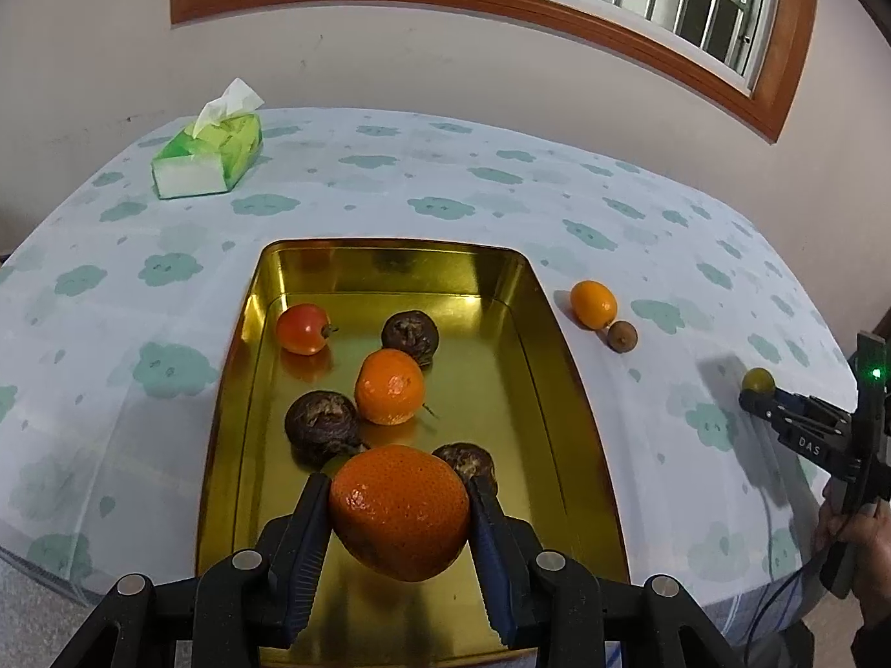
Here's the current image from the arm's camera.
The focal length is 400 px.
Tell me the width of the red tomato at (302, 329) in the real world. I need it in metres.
~0.032 metres

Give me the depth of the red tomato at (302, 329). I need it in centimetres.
~22.7 centimetres

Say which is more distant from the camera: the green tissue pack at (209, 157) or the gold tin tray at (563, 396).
the green tissue pack

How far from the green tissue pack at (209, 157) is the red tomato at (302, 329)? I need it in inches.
~10.5 inches

